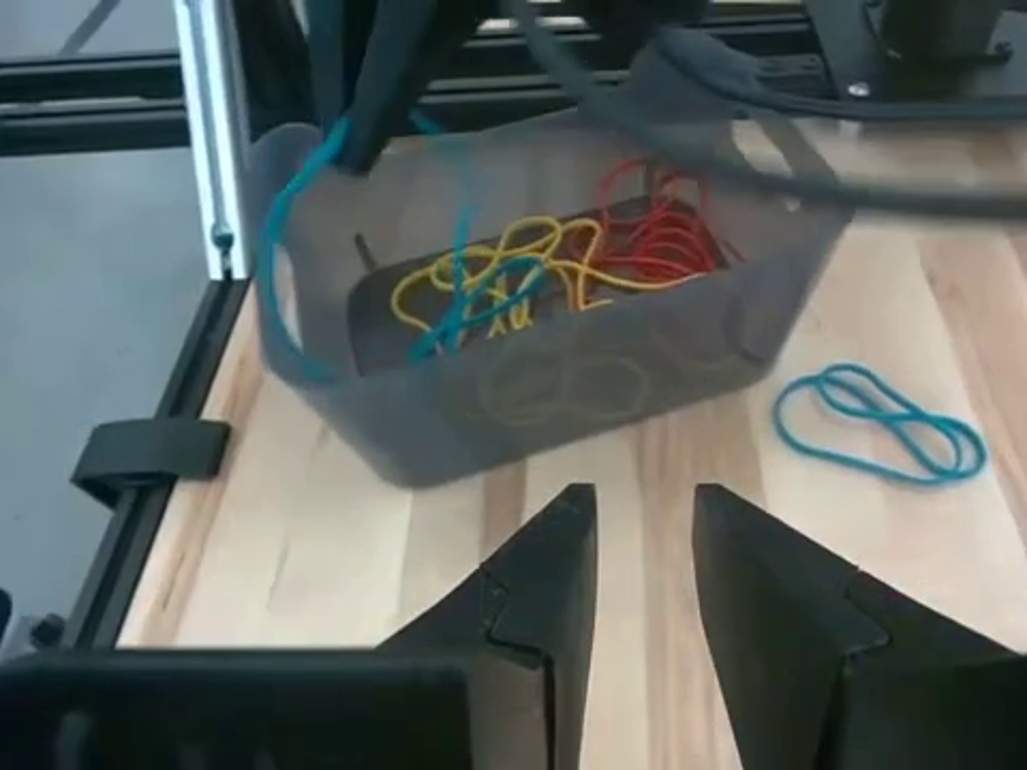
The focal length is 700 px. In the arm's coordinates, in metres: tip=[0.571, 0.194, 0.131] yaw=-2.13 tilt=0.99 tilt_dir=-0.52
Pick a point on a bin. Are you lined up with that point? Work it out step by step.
Bin: at (533, 396)
Where the gripper would land if lowered straight down: (636, 701)
Offset right in the image ≈ -0.032 m
Offset up in the image ≈ 0.091 m
Image right, in the arm's axes = (cos(yaw), sin(yaw)) = (cos(-2.13), sin(-2.13)) = (-0.531, -0.848)
Image up, in the arm's axes = (-sin(yaw), cos(yaw)) = (0.848, -0.531)
Move = offset right × image right + offset up × image up = -0.032 × (-0.531, -0.848) + 0.091 × (0.848, -0.531) = (0.094, -0.021) m
Goal = tip + move = (0.571, 0.194) + (0.094, -0.021) = (0.665, 0.173) m
Length of the move = √(0.094² + (-0.021)²) = 0.096 m
Lined up (within 0.02 m)? 0.096 ≥ 0.02, so no
